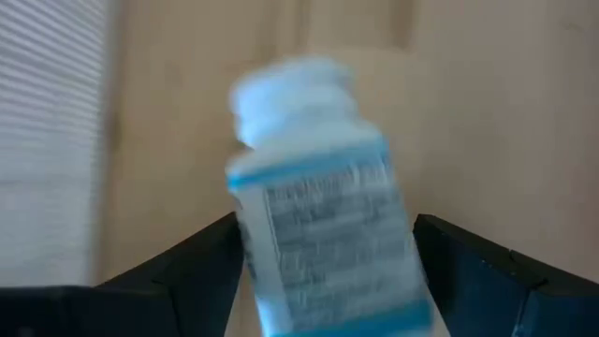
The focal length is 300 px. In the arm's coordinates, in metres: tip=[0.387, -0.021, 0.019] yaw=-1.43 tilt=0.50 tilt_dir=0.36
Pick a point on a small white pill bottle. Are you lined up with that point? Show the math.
Small white pill bottle: at (331, 256)
Spot straight below the gripper: (330, 224)
Offset right in the picture ≈ 0.002 m
Offset up in the picture ≈ -0.008 m
Picture right, in the arm's axes = (cos(yaw), sin(yaw)) = (cos(-1.43), sin(-1.43)) = (0.140, -0.990)
Picture up, in the arm's axes = (-sin(yaw), cos(yaw)) = (0.990, 0.140)
Move = offset right × picture right + offset up × picture up = 0.002 × (0.140, -0.990) + (-0.008) × (0.990, 0.140) = (-0.008, -0.003) m
Target = tip + move = (0.387, -0.021) + (-0.008, -0.003) = (0.379, -0.024) m
Distance to move = √((-0.008)² + (-0.003)²) = 0.009 m
Lined up (within 0.02 m)? 0.009 < 0.02, so yes
